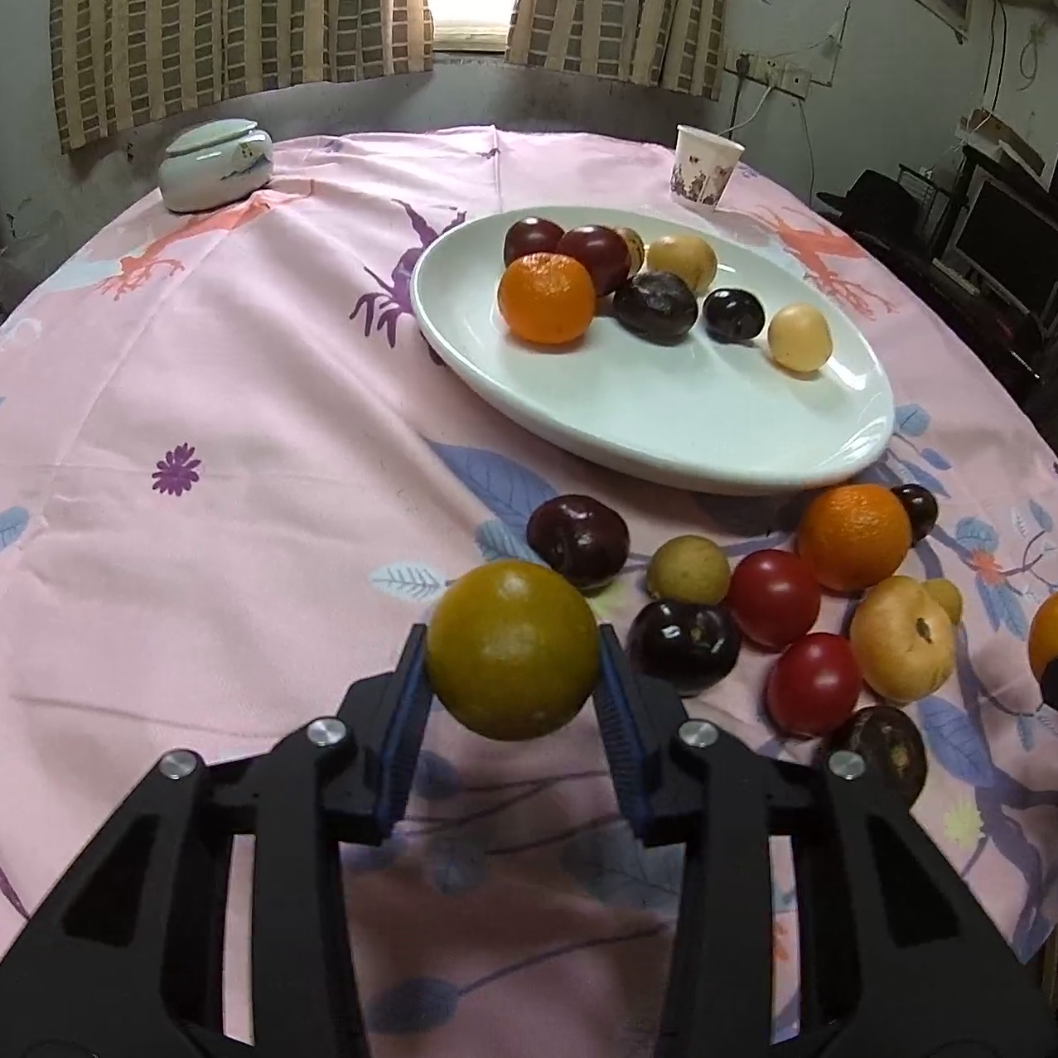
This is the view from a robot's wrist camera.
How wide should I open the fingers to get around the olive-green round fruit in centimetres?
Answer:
3.6
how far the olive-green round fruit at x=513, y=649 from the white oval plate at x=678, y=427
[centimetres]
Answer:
14.9
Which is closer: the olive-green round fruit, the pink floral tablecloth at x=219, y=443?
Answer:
olive-green round fruit
